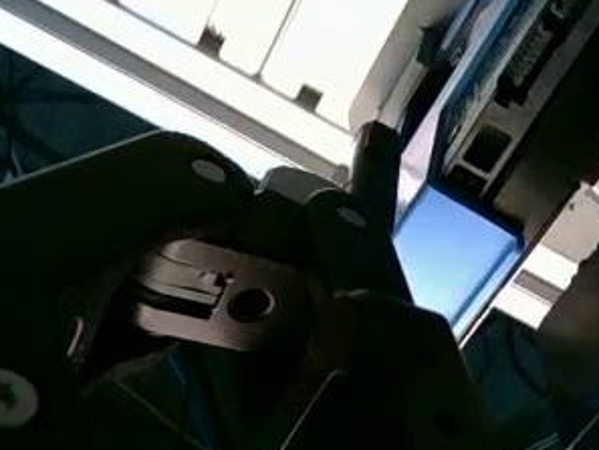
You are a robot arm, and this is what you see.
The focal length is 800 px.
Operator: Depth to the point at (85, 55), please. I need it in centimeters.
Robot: 31.3 cm.
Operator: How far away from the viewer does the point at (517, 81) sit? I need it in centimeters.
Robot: 13.0 cm.
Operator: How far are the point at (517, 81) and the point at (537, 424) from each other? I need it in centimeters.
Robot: 138.4 cm.
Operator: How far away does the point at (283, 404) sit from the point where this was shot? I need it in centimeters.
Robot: 9.8 cm.
